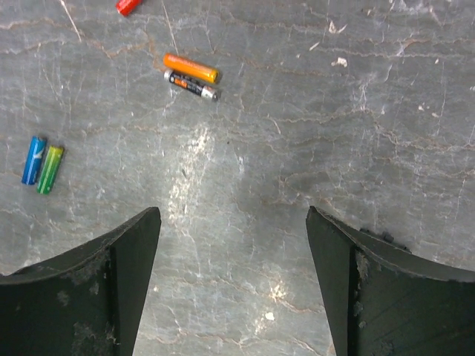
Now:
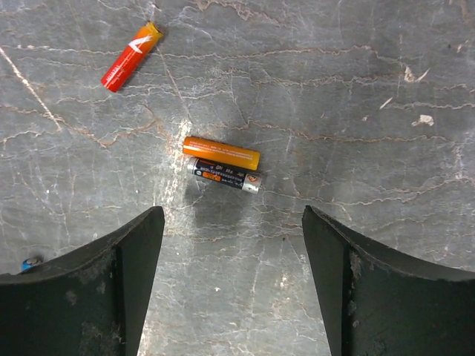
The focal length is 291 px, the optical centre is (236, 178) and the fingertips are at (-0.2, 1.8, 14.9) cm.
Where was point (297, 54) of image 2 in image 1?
[255, 5]
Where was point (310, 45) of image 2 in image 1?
out of view
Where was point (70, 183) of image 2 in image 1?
[79, 82]
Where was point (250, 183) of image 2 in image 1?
[207, 90]
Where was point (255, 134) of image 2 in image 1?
[218, 59]
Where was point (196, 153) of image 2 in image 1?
[172, 64]
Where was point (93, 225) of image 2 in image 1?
[90, 115]
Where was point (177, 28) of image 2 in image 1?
out of view
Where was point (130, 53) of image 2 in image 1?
out of view
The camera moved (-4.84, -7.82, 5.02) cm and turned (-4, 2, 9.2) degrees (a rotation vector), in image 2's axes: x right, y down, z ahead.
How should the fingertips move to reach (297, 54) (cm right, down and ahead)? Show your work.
Same point in image 1: (255, 5)
Lens distortion: small
Corrected for the turn = (255, 5) rotated by (4, -2, -9.2) degrees = (215, -24)
Shift in x = 215 - 297 = -82 px
Pixels from centre = 215 - 236 = -21 px
Depth = (focal length * move right - pixels from centre * move ahead) / shift = (291 * (-4.84) - (-21) * 5.02) / (-82) = (-1408.44 - (-105.42)) / (-82) = -1303.02 / (-82) = 15.9 cm
Right of the camera = (x - centre x) * depth / focal length = (297 - 236) * 15.9 / 291 = 3.3 cm
Down from the camera = (y - centre y) * depth / focal length = (54 - 178) * 15.9 / 291 = -6.8 cm
From the fingertips = (right, down, depth) - fingertips = (3.3, -6.8, 15.9) - (-0.2, 1.8, 14.9) = (3.5, -8.6, 1.0) cm
If I closed now, would that point be between the fingertips? no
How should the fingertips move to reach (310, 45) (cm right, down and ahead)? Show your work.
Same point in image 1: out of view, so can't triangulate
Depth ≈ 15.4 cm
Right of the camera = (x - centre x) * depth / focal length = (310 - 236) * 15.4 / 291 = 3.9 cm
Down from the camera = (y - centre y) * depth / focal length = (45 - 178) * 15.4 / 291 = -7.0 cm
From the fingertips = (right, down, depth) - fingertips = (3.9, -7.0, 15.4) - (-0.2, 1.8, 14.9) = (4.1, -8.8, 0.5) cm
If I closed now, would that point be between the fingertips? no
